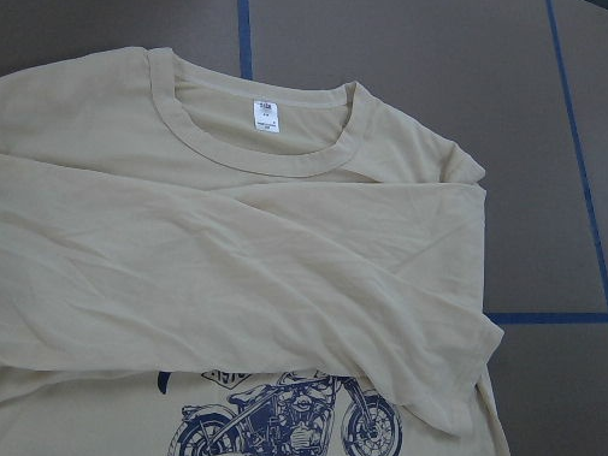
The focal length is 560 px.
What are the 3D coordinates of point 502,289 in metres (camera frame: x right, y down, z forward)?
(0.179, 0.055, 0.512)

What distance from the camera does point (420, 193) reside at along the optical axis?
480 millimetres

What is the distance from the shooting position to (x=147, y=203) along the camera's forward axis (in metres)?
0.37

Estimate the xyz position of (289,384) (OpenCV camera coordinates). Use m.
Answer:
(-0.010, 0.107, 0.384)

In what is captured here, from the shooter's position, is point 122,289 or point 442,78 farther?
point 442,78

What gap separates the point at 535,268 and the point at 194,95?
355mm

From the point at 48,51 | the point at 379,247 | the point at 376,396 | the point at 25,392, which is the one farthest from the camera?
the point at 379,247

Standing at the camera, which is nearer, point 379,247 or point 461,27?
point 379,247

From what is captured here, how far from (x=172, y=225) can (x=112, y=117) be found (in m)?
0.08

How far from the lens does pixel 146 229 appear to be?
36.1cm

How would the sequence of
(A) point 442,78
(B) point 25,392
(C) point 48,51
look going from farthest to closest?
(A) point 442,78 > (C) point 48,51 > (B) point 25,392

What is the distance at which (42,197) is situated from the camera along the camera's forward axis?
334 millimetres

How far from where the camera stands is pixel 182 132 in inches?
15.47

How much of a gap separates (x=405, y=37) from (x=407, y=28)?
0.01 meters

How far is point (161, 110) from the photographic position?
0.39 m

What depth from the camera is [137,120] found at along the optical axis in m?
0.38

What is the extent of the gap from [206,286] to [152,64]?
160 millimetres

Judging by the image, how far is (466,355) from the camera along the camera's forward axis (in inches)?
17.82

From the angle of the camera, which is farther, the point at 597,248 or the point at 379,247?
the point at 597,248

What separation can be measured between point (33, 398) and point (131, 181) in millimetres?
143

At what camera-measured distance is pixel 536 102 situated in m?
0.61

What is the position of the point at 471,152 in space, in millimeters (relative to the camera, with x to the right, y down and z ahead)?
(160, -73, 539)

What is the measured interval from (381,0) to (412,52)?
0.189 ft
